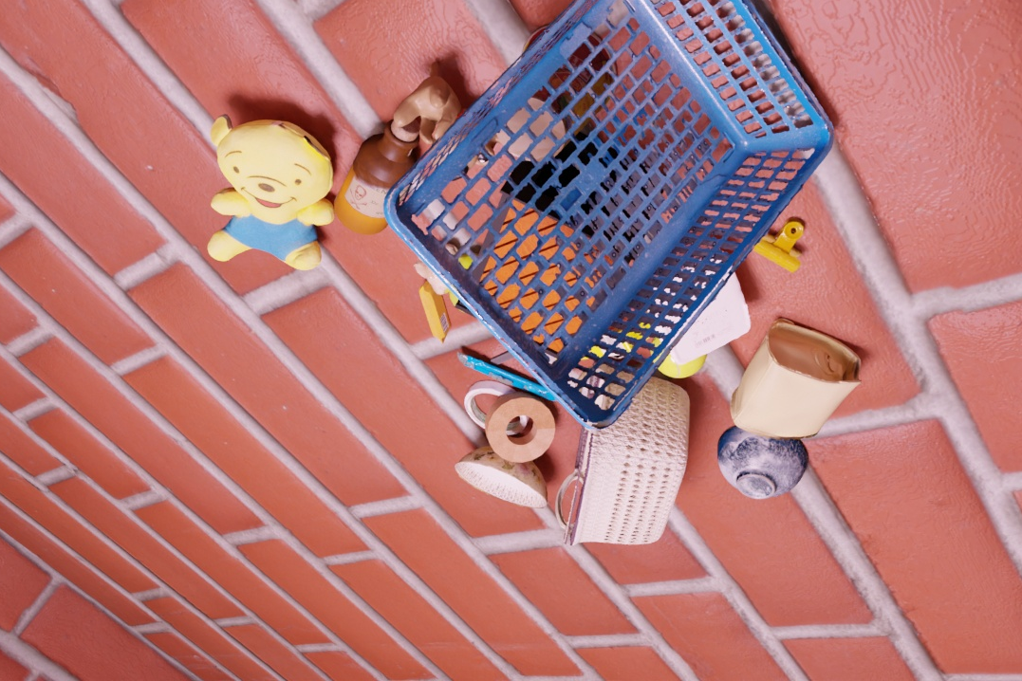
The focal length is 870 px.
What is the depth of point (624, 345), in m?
0.97
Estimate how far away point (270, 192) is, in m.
1.00
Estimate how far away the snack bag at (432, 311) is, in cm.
113.1
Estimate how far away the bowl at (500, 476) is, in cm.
126.8
